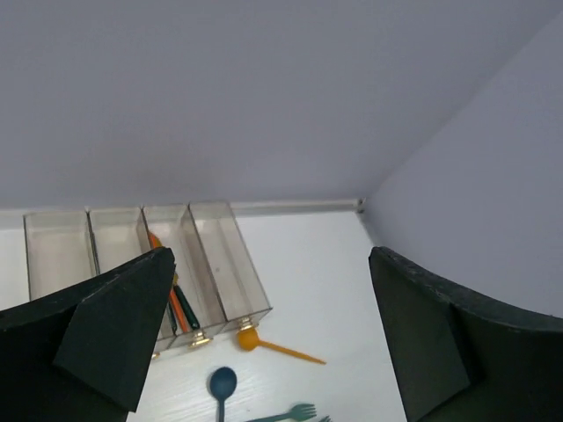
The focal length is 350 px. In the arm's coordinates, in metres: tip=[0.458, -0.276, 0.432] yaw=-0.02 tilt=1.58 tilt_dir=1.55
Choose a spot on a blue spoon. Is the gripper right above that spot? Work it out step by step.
Blue spoon: at (223, 378)
Spot straight below the gripper: (137, 416)
Error right in the image ≈ 0.108 m
Error up in the image ≈ 0.056 m
Image right, in the arm's axes = (cos(yaw), sin(yaw)) = (cos(-0.02), sin(-0.02)) = (1.000, -0.020)
Image up, in the arm's axes = (-sin(yaw), cos(yaw)) = (0.020, 1.000)
Move = error right × image right + error up × image up = 0.108 × (1.000, -0.020) + 0.056 × (0.020, 1.000) = (0.109, 0.054) m
New position = tip + move = (0.458, -0.276) + (0.109, 0.054) = (0.567, -0.222) m
Distance to move = √(0.109² + 0.054²) = 0.122 m
Lined up (within 0.02 m)? 0.122 ≥ 0.02, so no
